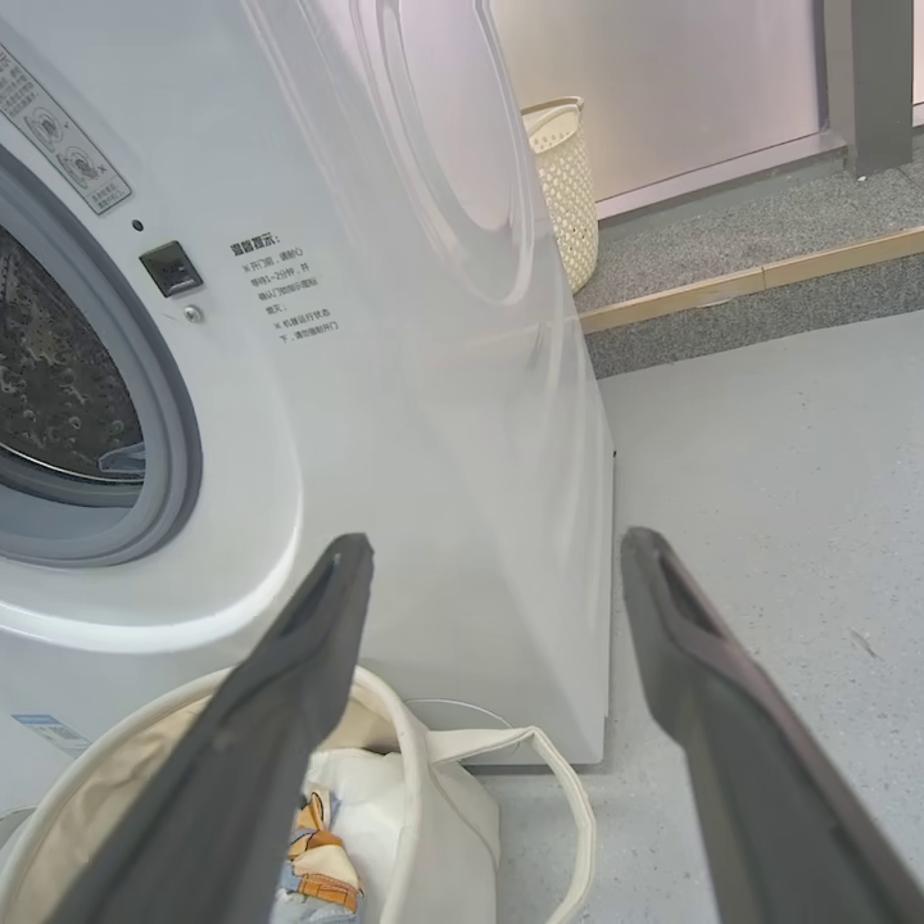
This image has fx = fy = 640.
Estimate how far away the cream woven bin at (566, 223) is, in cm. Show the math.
True size ≈ 26.5 cm
Edges: (552, 100), (574, 290)
Size in pixels = √((574 - 552)² + (290 - 100)²) = 191 px
Depth = focal length · true size / size in pixels = 640 · 26.5 / 191 = 88.8 cm
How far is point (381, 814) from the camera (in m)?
0.433
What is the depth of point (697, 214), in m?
1.101
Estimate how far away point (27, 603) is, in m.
0.510
